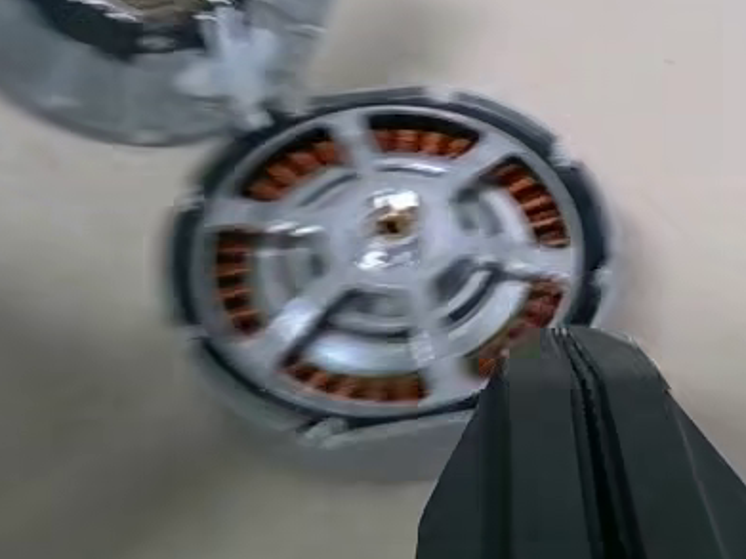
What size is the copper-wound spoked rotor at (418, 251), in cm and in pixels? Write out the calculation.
Real size ≈ 8.7 cm
Edge pixels: (176, 286), (603, 226)
Size in pixels = sqrt((603 - 176)^2 + (286 - 226)^2) = 431 px
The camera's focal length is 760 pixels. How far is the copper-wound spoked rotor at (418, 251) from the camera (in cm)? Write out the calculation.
Depth = focal length * real size / size in pixels = 760 * 8.7 / 431 = 15.3 cm
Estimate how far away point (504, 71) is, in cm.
21.4
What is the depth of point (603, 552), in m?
0.06
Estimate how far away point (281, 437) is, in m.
0.15
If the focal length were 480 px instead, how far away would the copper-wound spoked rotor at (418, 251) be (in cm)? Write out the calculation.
Depth = focal length * real size / size in pixels = 480 * 8.7 / 431 = 9.7 cm
